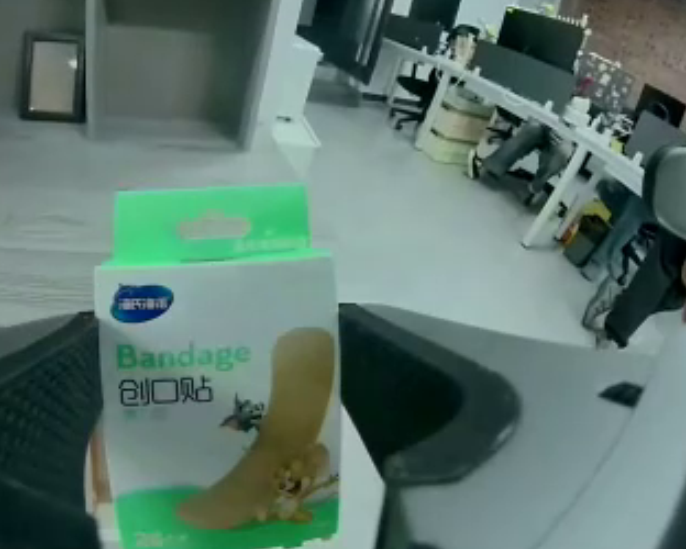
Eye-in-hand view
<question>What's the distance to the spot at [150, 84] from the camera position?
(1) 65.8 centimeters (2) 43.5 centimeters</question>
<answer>2</answer>
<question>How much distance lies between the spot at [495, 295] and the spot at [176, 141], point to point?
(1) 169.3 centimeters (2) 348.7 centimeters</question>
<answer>1</answer>
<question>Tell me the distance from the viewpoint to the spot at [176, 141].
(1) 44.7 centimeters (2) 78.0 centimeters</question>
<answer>1</answer>
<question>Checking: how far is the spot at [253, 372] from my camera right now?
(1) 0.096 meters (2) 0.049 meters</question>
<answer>1</answer>
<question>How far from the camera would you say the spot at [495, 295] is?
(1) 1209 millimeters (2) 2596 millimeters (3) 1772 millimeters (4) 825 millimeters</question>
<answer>3</answer>
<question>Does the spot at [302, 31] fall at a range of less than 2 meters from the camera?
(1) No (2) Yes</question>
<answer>1</answer>
